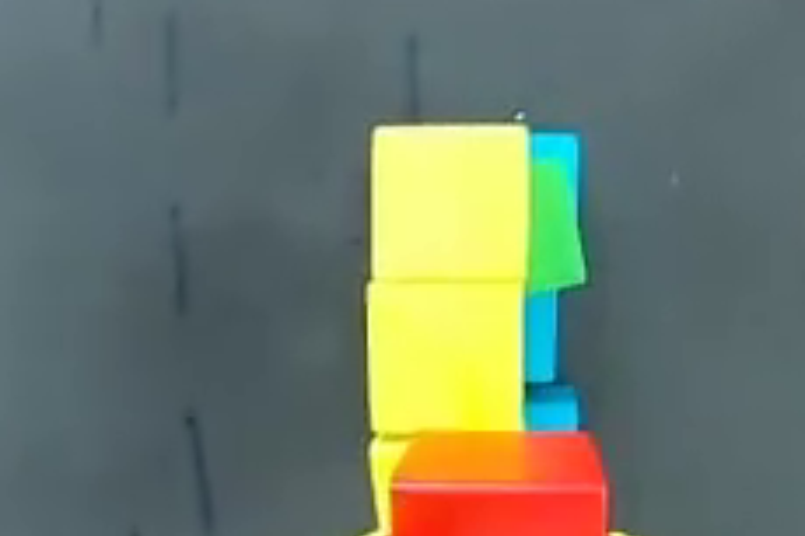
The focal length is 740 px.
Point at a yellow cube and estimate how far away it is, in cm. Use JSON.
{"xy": [449, 187], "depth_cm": 14.2}
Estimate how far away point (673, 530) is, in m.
0.23
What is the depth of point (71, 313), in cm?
23.4
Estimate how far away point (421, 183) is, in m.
0.14
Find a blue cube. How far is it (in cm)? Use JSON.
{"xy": [551, 408], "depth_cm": 20.0}
